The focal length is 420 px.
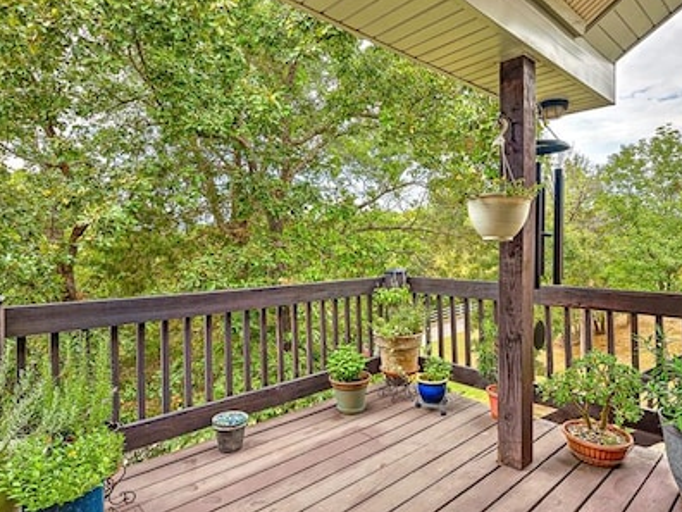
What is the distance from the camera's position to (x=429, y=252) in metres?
7.72

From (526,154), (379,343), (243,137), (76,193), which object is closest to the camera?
(526,154)

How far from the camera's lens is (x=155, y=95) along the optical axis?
5.29 meters

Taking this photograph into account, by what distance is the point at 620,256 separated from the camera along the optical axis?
8.56m

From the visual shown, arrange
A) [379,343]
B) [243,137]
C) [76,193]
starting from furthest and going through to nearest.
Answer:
[243,137], [76,193], [379,343]

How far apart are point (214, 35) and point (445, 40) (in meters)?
3.85

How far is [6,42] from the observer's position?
4.55m

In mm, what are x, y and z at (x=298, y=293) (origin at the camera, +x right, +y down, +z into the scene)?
(-304, 283, 3273)

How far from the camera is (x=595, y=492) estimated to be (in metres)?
2.02

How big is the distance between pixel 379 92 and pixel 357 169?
4.79ft

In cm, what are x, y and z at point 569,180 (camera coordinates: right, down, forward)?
(550, -183, 964)

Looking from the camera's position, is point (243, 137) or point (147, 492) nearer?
point (147, 492)

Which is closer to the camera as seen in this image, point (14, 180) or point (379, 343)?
point (379, 343)

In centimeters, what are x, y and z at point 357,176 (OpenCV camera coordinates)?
(32, -138, 723)

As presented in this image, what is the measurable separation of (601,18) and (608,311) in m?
1.77

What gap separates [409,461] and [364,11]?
2358 mm

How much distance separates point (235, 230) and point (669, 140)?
9.85 meters

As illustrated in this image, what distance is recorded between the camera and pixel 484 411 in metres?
3.03

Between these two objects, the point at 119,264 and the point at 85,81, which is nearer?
the point at 85,81

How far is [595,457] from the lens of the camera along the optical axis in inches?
87.7

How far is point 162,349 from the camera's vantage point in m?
2.74

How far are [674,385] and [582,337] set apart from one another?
91 cm

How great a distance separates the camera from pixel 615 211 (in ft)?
29.4
